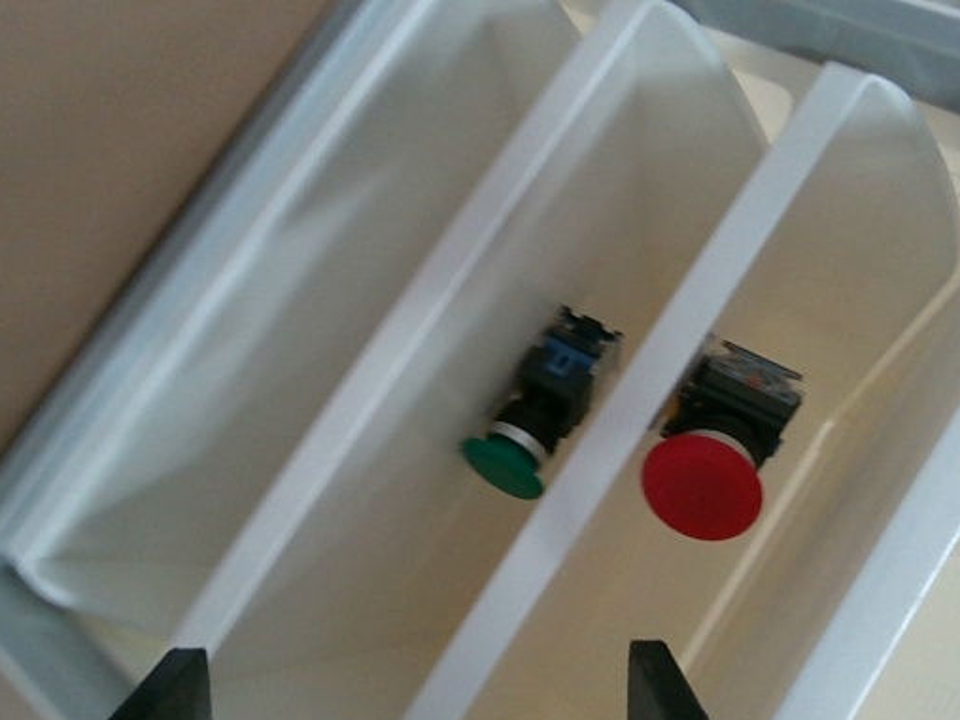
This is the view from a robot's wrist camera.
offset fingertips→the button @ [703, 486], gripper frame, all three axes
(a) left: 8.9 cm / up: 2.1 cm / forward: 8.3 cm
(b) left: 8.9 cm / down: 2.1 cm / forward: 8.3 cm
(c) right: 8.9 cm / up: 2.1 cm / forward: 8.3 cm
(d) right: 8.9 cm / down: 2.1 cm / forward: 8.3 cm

c

